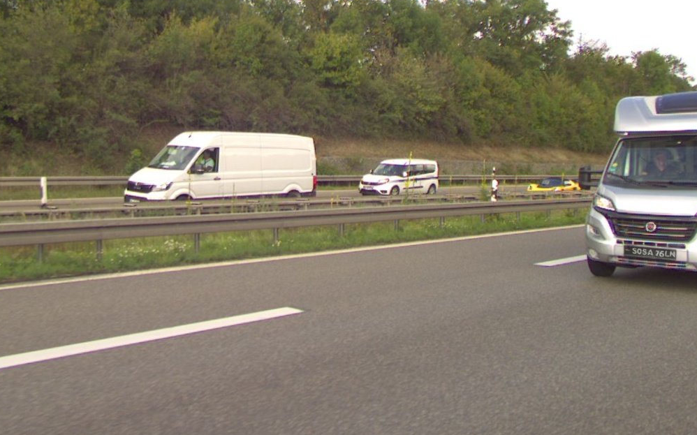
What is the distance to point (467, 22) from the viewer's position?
6874 cm

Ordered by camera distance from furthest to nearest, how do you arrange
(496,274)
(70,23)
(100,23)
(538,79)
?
(538,79) > (100,23) > (70,23) > (496,274)

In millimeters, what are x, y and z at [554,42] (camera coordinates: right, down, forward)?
(21596, -18148, 78670)

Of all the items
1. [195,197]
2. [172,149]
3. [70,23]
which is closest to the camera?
[195,197]

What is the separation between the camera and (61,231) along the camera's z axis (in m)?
9.53

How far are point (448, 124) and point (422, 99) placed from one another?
527 centimetres

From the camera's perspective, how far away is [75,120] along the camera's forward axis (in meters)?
28.3

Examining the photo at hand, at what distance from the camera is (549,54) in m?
82.2

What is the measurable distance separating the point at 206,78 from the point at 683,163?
27.1m

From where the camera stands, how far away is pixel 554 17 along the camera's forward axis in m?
80.3

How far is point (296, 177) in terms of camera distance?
22.4 metres

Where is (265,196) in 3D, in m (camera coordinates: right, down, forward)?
(-2.23, -0.53, 18.60)

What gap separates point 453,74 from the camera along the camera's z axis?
58.4m

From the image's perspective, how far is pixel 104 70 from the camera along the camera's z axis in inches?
1215

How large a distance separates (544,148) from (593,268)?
2247 inches

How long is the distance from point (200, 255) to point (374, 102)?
38.3m

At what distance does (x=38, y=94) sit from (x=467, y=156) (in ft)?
113

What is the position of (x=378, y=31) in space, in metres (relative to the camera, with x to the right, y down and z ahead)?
(2.25, -14.25, 55.76)

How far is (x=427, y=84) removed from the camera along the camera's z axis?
53136 millimetres

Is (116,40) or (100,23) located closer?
(116,40)

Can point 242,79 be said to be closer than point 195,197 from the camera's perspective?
No

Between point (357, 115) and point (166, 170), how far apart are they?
90.9 ft

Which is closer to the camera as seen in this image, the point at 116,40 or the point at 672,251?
the point at 672,251
